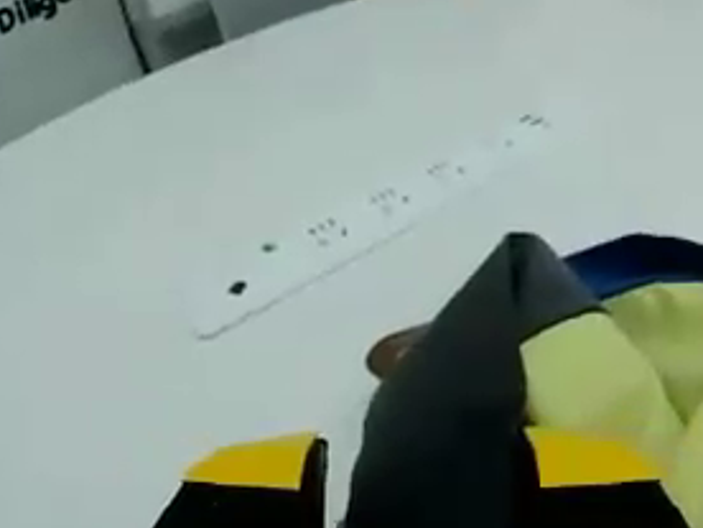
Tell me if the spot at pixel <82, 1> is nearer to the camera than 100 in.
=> Yep.
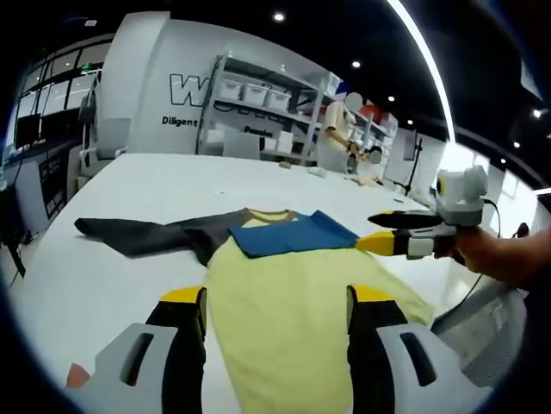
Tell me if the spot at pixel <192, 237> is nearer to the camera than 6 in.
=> Nope.
